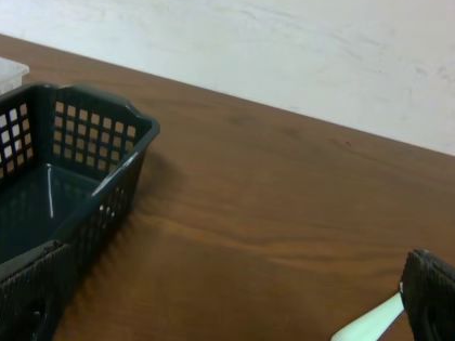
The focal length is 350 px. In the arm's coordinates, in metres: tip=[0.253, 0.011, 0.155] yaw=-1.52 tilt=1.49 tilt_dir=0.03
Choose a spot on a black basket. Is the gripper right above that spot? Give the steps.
Black basket: at (0, 188)
Spot straight below the gripper: below the image
Gap right in the image ~ -0.182 m
Gap up in the image ~ 0.180 m
Image right, in the arm's axes = (cos(yaw), sin(yaw)) = (cos(-1.52), sin(-1.52)) = (0.051, -0.999)
Image up, in the arm's axes = (-sin(yaw), cos(yaw)) = (0.999, 0.051)
Move = gap right * image right + gap up * image up = -0.182 * (0.051, -0.999) + 0.180 * (0.999, 0.051) = (0.171, 0.191) m
Goal = tip + move = (0.253, 0.011) + (0.171, 0.191) = (0.424, 0.202) m
Distance to move = sqrt(0.171**2 + 0.191**2) = 0.256 m
Lined up (within 0.02 m)? 0.256 >= 0.02, so no
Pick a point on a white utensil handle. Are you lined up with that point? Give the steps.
White utensil handle: at (368, 322)
Spot straight below the gripper: below the image
Gap right in the image ~ 0.147 m
Gap up in the image ~ 0.118 m
Image right, in the arm's axes = (cos(yaw), sin(yaw)) = (cos(-1.52), sin(-1.52)) = (0.051, -0.999)
Image up, in the arm's axes = (-sin(yaw), cos(yaw)) = (0.999, 0.051)
Move = gap right * image right + gap up * image up = 0.147 * (0.051, -0.999) + 0.118 * (0.999, 0.051) = (0.125, -0.141) m
Goal = tip + move = (0.253, 0.011) + (0.125, -0.141) = (0.378, -0.130) m
Distance to move = sqrt(0.125**2 + (-0.141)**2) = 0.188 m
Lined up (within 0.02 m)? 0.188 >= 0.02, so no
